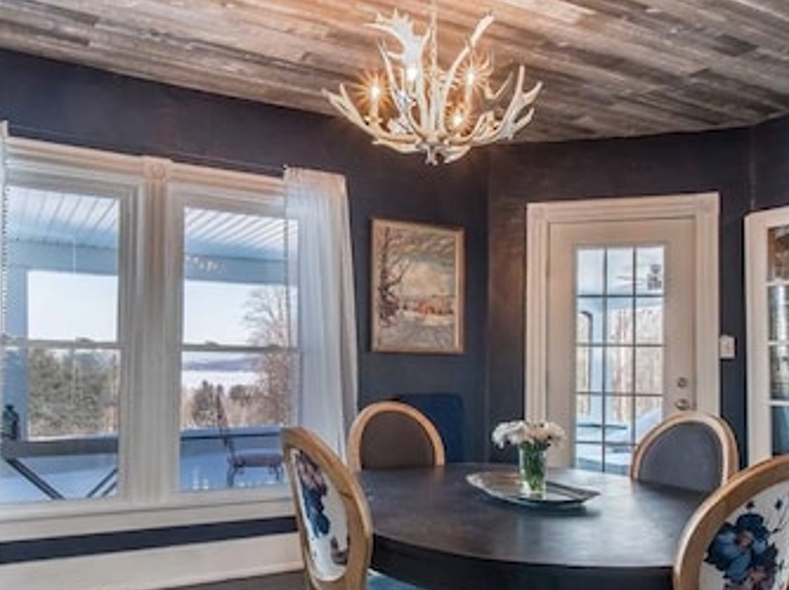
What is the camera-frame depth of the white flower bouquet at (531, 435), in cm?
230.7
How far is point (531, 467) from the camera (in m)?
2.342
